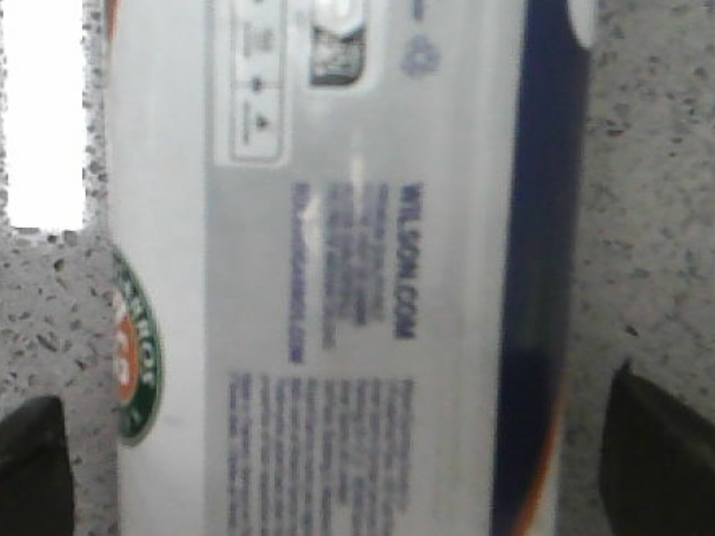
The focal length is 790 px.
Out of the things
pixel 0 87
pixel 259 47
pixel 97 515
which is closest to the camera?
pixel 259 47

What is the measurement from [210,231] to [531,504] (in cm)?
5.0

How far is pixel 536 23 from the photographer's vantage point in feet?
0.273

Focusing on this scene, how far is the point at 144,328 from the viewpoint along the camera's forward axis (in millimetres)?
91

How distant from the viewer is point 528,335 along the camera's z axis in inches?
3.63

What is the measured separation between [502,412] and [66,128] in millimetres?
104

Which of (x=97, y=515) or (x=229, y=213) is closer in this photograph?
(x=229, y=213)

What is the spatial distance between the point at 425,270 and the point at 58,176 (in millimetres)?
96

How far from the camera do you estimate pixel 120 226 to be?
92mm

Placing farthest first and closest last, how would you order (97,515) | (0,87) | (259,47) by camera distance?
(97,515), (0,87), (259,47)

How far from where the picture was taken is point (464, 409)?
0.301 ft

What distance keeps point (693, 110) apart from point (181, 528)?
13.7 centimetres

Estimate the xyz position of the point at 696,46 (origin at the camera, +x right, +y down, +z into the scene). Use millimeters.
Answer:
(71, -47, 170)

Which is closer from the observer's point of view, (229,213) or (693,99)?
(229,213)

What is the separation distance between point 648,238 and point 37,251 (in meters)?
0.129

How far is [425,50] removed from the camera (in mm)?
82

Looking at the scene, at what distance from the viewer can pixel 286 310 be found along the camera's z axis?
3.42 inches

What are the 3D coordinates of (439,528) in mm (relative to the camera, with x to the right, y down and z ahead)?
(9, 30, 94)

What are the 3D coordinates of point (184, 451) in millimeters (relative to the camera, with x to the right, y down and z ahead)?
(-20, 21, 92)

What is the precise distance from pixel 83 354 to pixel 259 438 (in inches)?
3.38

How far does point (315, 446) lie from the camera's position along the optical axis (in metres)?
0.091

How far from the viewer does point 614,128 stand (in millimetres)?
171
